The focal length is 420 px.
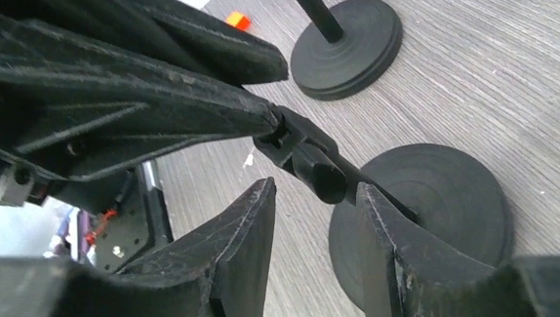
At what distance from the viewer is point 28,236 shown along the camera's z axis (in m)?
0.57

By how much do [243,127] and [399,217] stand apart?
0.06 metres

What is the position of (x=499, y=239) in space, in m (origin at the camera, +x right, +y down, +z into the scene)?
(0.118, 0.044, 0.218)

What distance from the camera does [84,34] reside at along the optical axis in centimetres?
11.5

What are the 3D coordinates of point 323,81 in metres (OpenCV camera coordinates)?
(0.038, -0.066, 0.357)

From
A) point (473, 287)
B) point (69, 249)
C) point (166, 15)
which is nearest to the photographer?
point (473, 287)

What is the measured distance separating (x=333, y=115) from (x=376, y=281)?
0.893 feet

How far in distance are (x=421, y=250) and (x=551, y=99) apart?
22.3cm

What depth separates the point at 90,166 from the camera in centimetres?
15.3

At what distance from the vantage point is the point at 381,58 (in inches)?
13.17

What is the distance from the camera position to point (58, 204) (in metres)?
0.56

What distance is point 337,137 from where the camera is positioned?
13.32 inches

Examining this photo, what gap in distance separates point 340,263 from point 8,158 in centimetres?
19.4

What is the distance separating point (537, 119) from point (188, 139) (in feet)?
0.71

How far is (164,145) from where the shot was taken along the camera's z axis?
0.476ft

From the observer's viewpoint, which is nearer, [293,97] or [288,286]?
[288,286]

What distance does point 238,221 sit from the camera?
0.10 metres

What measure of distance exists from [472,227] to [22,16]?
0.22m

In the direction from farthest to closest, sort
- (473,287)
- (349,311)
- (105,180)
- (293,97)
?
(105,180) > (293,97) > (349,311) > (473,287)

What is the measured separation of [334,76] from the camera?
35.2cm

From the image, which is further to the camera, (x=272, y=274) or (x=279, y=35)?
(x=279, y=35)

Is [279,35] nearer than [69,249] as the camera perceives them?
Yes

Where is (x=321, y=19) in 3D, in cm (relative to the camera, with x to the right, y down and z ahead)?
(3.5, -11.6, 34.6)
